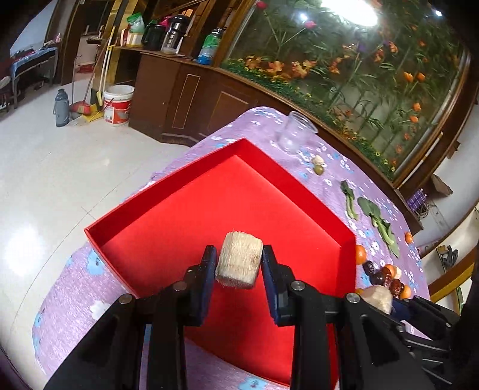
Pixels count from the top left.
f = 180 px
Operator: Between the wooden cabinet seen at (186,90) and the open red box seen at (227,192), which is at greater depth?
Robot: the wooden cabinet
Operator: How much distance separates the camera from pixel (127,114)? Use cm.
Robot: 134.4 cm
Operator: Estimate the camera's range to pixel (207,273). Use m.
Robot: 0.091 m
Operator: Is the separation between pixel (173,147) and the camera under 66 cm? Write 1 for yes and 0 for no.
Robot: 0
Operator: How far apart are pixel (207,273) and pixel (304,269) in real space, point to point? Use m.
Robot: 0.148 m
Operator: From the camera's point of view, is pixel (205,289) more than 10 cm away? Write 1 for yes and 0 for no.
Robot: 0
